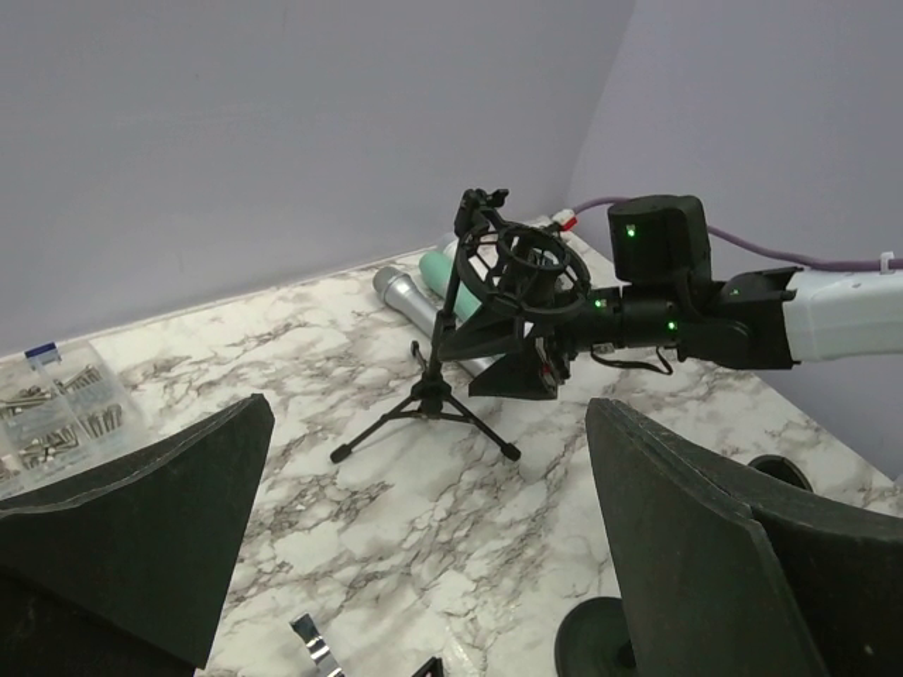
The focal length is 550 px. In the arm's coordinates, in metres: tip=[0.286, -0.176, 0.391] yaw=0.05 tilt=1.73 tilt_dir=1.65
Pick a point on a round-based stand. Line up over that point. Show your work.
Round-based stand: pixel (594, 648)
Going straight down, the gripper lands: below the image
Gap right in the image ≈ 0.192 m
Gap up in the image ≈ 0.081 m
Image right, in the arm's axes = (cos(yaw), sin(yaw)) = (cos(0.05), sin(0.05)) = (0.999, 0.050)
Image up, in the arm's axes = (-sin(yaw), cos(yaw)) = (-0.050, 0.999)
Move = gap right * image right + gap up * image up = 0.192 * (0.999, 0.050) + 0.081 * (-0.050, 0.999) = (0.188, 0.091) m
Target = tip + move = (0.286, -0.176) + (0.188, 0.091) = (0.474, -0.085) m
Distance to move = sqrt(0.188^2 + 0.091^2) = 0.209 m
Already lined up (within 0.02 m)? 0.209 >= 0.02, so no
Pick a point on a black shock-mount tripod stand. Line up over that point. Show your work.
Black shock-mount tripod stand: pixel (431, 394)
Going straight down, the gripper lands: below the image
Gap right in the image ≈ 0.037 m
Gap up in the image ≈ 0.299 m
Image right, in the arm's axes = (cos(yaw), sin(yaw)) = (cos(0.05), sin(0.05)) = (0.999, 0.050)
Image up, in the arm's axes = (-sin(yaw), cos(yaw)) = (-0.050, 0.999)
Move = gap right * image right + gap up * image up = 0.037 * (0.999, 0.050) + 0.299 * (-0.050, 0.999) = (0.022, 0.301) m
Target = tip + move = (0.286, -0.176) + (0.022, 0.301) = (0.308, 0.125) m
Distance to move = sqrt(0.022^2 + 0.301^2) = 0.302 m
Already lined up (within 0.02 m)? 0.302 >= 0.02, so no
